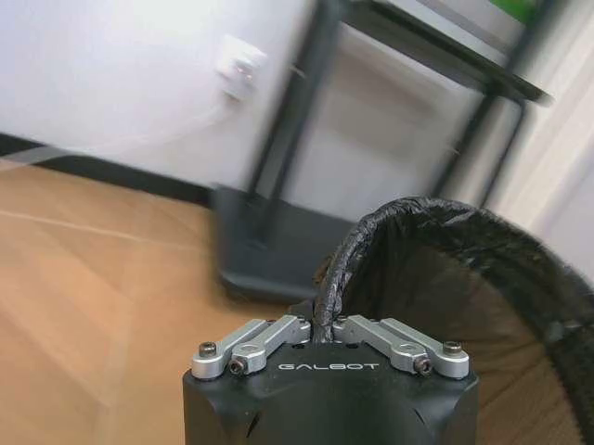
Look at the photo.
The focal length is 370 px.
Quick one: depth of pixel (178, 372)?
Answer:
around 51.5 centimetres
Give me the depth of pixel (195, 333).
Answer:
around 59.3 centimetres
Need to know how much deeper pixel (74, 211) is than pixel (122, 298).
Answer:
around 15.3 centimetres
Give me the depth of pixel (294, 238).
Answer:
around 85.1 centimetres
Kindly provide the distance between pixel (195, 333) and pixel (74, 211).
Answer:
around 39.3 centimetres
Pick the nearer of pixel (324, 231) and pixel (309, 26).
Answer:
pixel (309, 26)
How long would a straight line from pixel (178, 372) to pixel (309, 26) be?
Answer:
around 69.3 centimetres
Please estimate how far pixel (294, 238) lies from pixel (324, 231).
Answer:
around 13.3 centimetres
